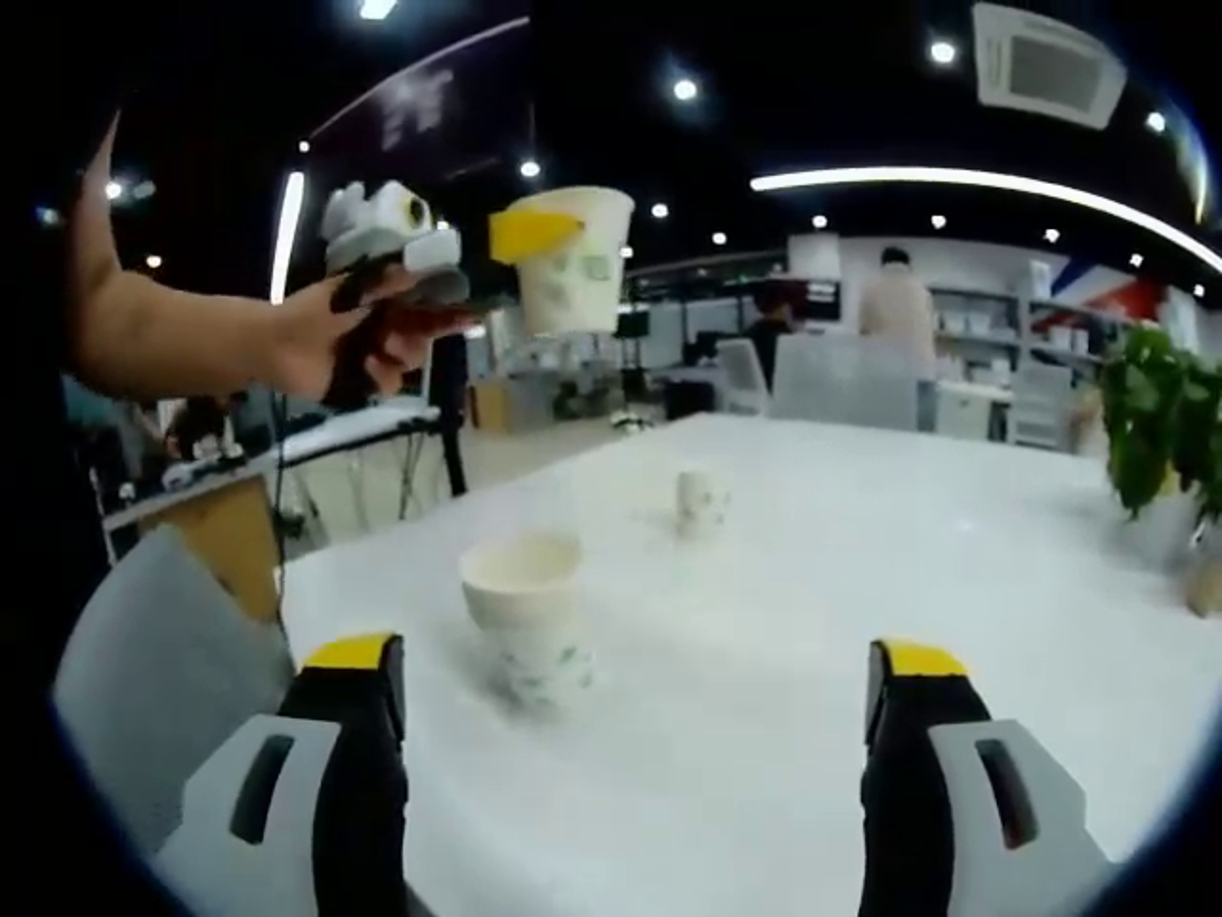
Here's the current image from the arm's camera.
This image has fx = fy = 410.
Q: The smaller cup at x=701, y=491: how wide? Tell me briefly.
A: About 0.056m across.
Q: depth of the smaller cup at x=701, y=491
Tell me briefly.
A: 0.424m from the camera.
